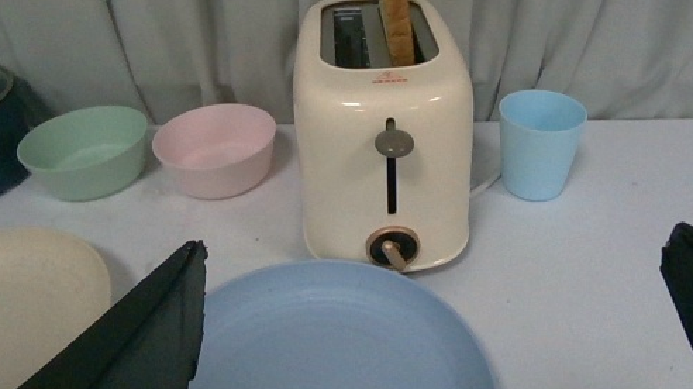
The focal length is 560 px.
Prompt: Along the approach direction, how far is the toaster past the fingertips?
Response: 240 millimetres

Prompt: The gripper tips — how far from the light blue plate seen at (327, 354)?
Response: 307 millimetres

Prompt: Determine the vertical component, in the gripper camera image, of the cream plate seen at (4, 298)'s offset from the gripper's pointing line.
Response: down 261 millimetres

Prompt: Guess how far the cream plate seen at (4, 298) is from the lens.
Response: 423 millimetres

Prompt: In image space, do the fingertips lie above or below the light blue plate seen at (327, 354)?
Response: above

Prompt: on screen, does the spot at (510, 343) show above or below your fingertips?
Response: below

